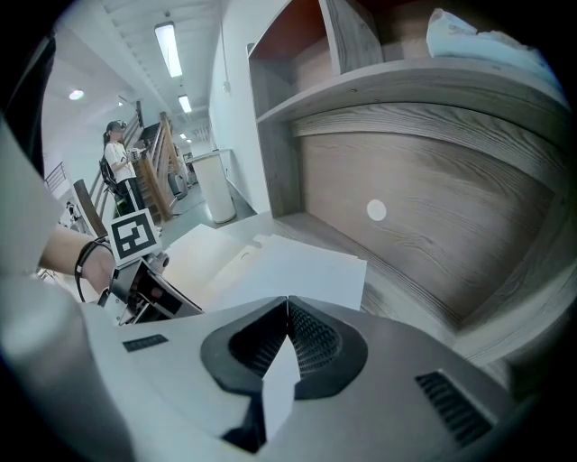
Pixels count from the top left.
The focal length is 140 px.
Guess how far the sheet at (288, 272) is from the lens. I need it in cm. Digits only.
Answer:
25.1
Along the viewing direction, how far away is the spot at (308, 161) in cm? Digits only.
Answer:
41.3
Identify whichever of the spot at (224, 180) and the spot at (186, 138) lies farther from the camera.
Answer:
spot at (186, 138)
